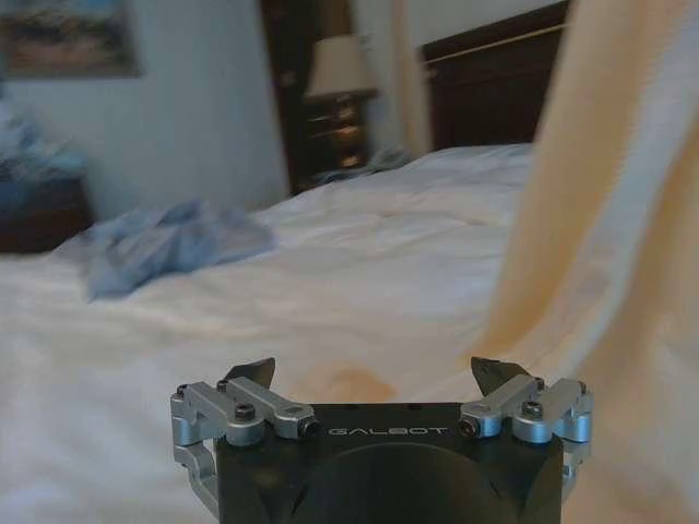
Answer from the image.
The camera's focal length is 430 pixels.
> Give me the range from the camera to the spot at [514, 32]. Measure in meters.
~1.773 meters
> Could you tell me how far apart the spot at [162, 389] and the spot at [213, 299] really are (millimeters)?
~254 millimeters
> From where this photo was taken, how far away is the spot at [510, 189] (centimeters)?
~97.5 centimeters
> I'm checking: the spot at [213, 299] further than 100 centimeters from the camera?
no
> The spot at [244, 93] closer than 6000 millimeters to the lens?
yes
